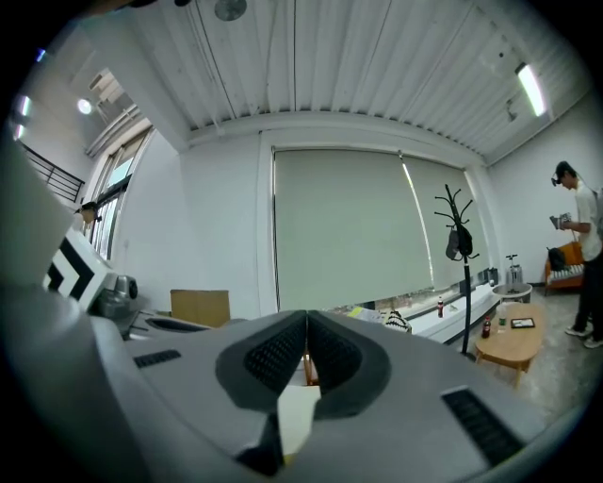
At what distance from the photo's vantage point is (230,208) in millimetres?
1189

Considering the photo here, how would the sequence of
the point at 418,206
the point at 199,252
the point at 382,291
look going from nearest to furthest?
1. the point at 199,252
2. the point at 382,291
3. the point at 418,206

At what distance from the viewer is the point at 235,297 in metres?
1.05

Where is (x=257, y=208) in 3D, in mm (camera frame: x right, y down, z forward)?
(-420, -295, 1179)

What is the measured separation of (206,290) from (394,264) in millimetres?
1804

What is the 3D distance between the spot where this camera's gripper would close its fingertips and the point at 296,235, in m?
1.25

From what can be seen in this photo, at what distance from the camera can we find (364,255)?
134.0cm

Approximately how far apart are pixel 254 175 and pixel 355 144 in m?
1.25

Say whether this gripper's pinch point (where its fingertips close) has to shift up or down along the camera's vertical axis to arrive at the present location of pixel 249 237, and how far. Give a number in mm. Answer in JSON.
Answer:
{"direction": "up", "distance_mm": 93}

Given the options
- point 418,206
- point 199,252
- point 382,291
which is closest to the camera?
point 199,252

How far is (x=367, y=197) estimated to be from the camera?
144.8 cm

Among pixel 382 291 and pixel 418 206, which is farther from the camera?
pixel 418 206

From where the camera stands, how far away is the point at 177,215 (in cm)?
116.0

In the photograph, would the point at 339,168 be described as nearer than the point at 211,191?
No

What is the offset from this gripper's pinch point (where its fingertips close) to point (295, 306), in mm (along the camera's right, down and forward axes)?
(-91, 539, 1137)

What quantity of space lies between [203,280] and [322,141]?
6.134 feet

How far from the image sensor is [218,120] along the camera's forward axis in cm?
122.7

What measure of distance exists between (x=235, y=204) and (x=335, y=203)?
98.5 centimetres

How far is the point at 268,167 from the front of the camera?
1269 millimetres

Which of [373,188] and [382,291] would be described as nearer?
[382,291]

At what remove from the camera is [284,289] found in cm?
126.7

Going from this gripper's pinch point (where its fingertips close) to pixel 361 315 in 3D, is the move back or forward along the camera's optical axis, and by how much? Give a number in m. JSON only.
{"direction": "forward", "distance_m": 0.733}

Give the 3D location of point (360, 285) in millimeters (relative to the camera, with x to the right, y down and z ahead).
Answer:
(524, 418, 1289)

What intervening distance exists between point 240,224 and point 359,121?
5.816ft

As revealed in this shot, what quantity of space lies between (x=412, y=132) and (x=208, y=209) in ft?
8.72

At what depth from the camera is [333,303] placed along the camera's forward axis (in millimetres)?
1255

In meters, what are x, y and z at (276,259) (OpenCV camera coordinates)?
(-0.276, 0.168, 1.308)
